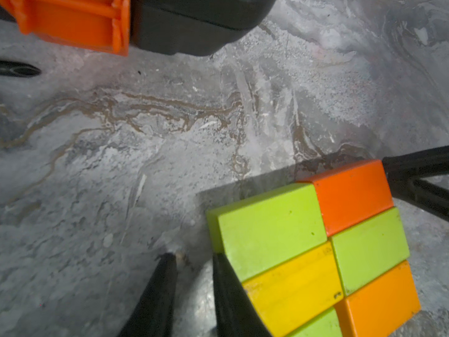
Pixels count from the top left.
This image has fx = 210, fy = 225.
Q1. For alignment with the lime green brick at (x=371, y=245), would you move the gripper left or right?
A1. right

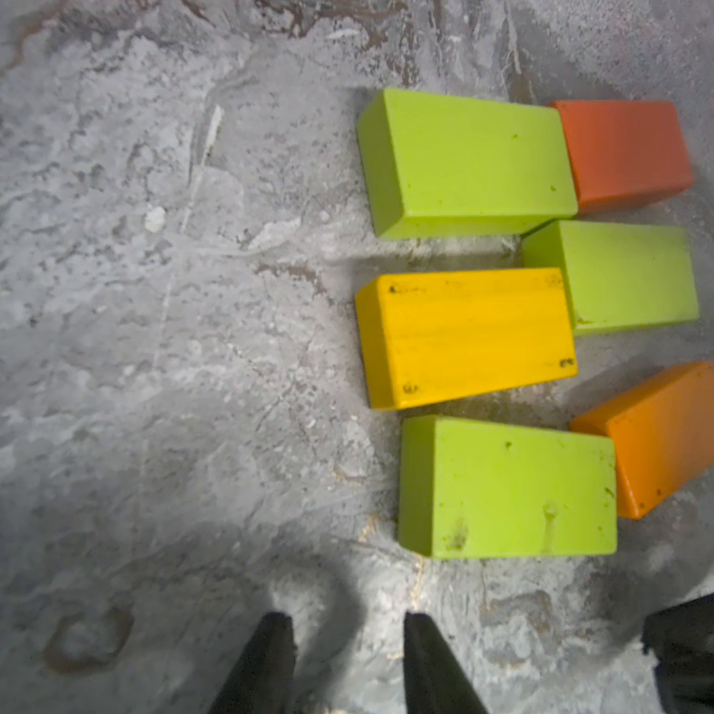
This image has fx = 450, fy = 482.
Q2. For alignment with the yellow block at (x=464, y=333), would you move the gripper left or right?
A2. right

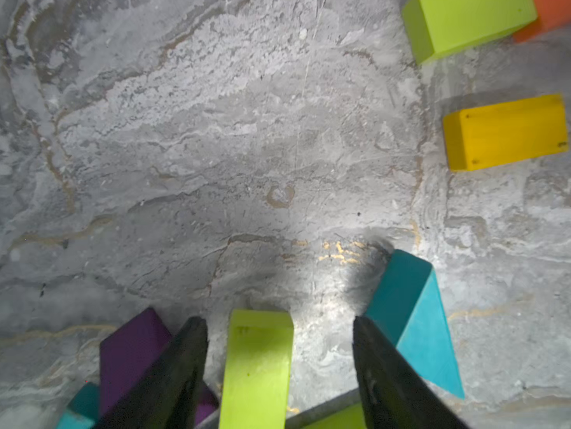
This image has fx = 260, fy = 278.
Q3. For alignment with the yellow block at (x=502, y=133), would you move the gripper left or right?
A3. right

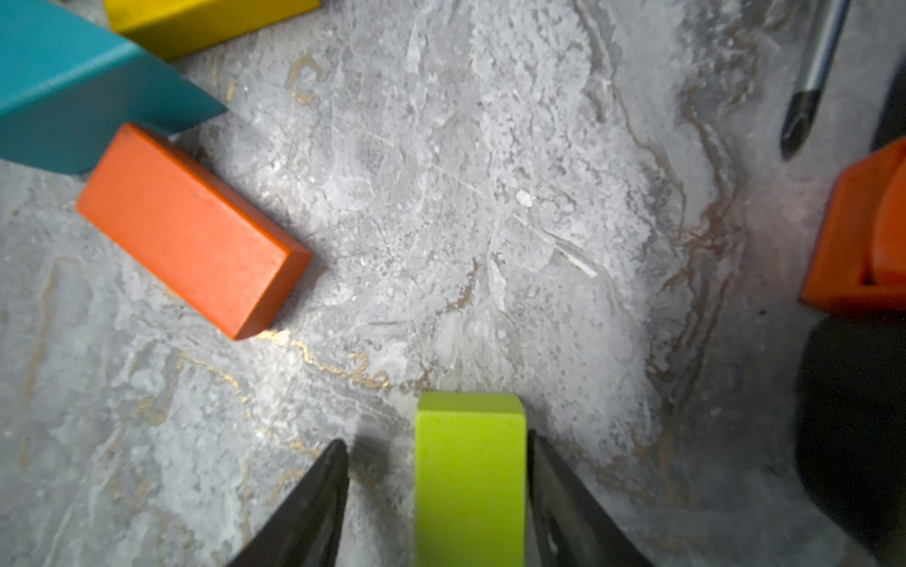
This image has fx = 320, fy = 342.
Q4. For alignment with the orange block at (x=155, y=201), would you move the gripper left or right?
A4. left

